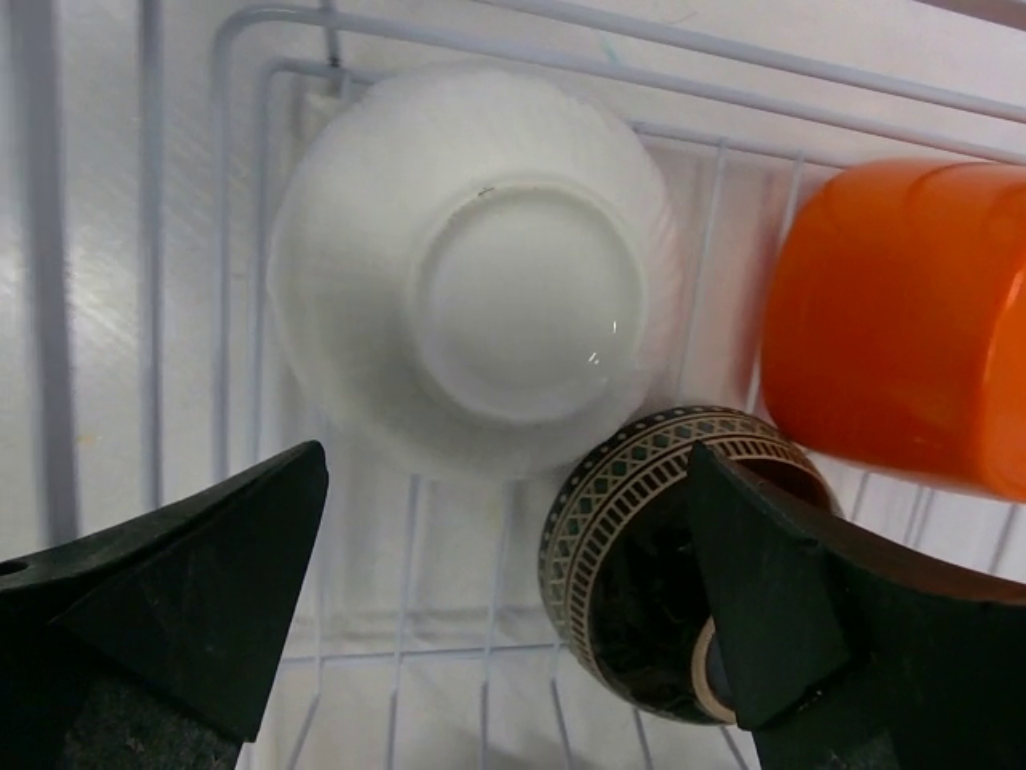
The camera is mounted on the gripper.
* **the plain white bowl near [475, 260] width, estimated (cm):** 9.7
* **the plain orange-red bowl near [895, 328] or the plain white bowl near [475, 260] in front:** plain white bowl
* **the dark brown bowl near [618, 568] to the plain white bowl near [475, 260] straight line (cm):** 10.8
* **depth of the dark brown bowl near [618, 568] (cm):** 19.0
